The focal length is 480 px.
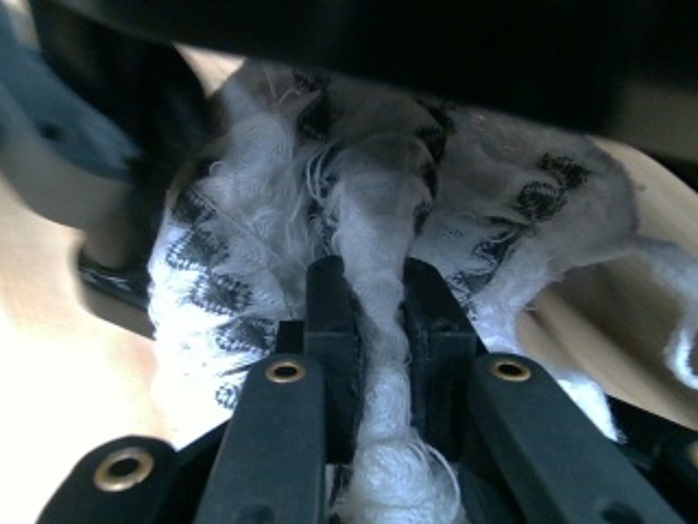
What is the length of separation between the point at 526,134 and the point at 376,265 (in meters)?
0.041

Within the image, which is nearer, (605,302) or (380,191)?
(380,191)

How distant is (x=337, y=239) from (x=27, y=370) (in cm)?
7.7

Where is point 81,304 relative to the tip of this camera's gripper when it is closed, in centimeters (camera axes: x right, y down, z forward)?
(-7.1, 0.4, 0.4)

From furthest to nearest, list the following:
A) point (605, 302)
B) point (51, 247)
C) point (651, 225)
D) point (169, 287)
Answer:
point (651, 225), point (605, 302), point (51, 247), point (169, 287)

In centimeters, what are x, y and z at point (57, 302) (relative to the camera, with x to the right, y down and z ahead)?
(-7.3, 1.0, 11.5)

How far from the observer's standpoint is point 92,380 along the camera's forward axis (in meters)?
0.106

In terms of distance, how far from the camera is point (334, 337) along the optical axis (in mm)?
73

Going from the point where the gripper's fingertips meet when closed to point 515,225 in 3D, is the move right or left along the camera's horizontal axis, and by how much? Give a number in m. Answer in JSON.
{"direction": "right", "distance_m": 0.031}

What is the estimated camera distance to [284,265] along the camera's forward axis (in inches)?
3.74

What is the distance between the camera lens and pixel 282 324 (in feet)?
0.278

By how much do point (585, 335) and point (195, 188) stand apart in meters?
0.126

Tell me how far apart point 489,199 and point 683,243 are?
0.480 feet

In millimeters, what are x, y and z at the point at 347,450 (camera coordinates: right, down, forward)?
(0, 30, 75)

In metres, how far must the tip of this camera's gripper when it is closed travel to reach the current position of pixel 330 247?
0.020

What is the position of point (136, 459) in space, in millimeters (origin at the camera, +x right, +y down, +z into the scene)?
(-26, 24, 56)

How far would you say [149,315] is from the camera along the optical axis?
9.6 cm

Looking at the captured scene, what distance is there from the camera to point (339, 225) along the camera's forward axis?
0.095 m

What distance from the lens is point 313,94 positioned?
0.311 feet

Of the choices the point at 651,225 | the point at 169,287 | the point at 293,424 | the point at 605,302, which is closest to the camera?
the point at 293,424

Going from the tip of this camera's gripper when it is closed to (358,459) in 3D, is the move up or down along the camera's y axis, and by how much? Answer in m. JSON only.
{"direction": "down", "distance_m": 0.025}

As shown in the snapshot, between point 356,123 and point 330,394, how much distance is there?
54mm

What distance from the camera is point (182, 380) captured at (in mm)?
87

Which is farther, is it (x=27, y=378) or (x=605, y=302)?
(x=605, y=302)

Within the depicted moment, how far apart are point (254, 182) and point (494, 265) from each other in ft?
0.171

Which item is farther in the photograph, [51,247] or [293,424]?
[51,247]

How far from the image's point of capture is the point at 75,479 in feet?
0.172
